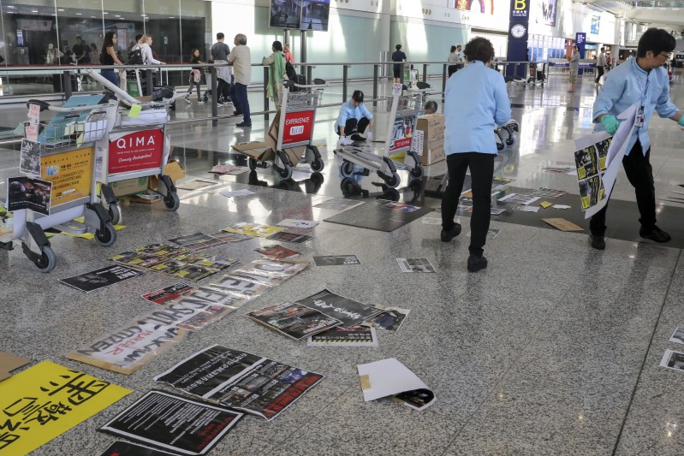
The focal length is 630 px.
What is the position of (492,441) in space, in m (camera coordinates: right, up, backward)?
(0.57, -0.80, -2.39)

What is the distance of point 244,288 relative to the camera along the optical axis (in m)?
3.82

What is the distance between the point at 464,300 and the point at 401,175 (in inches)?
148

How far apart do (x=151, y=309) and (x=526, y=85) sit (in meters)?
23.2

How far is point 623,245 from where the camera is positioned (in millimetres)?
4798

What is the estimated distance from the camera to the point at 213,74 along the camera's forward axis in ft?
35.8

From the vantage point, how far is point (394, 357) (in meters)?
3.02

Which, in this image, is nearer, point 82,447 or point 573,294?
point 82,447

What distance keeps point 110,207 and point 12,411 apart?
2.62 metres

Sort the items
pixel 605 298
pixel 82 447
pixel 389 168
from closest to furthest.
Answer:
pixel 82 447 → pixel 605 298 → pixel 389 168

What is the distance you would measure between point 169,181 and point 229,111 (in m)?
7.87

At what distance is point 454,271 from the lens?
4.20 m

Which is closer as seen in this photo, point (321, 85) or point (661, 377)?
point (661, 377)

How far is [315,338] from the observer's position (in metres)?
3.19

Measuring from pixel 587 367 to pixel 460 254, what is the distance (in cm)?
170

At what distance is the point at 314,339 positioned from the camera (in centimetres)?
318

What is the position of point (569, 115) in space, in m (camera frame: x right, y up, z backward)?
(5.17, 2.55, -14.24)

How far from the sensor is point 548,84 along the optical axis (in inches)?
1059

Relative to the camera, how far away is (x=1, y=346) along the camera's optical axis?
9.97ft

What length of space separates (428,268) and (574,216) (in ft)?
6.79

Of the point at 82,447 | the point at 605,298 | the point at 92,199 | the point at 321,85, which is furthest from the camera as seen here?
the point at 321,85

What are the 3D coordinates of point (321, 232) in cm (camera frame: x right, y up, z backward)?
(-17, -3, -504)
